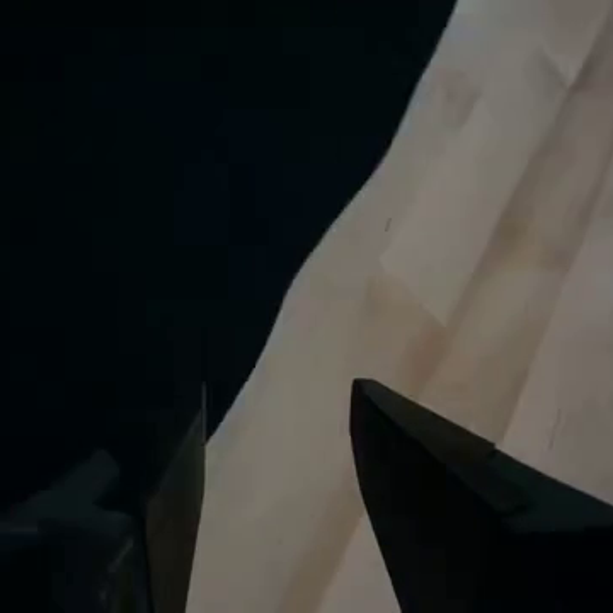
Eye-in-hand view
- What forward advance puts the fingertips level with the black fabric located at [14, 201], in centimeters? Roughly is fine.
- It's 9 cm.
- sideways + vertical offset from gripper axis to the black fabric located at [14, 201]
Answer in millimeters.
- The gripper should go 82 mm left and 28 mm up.
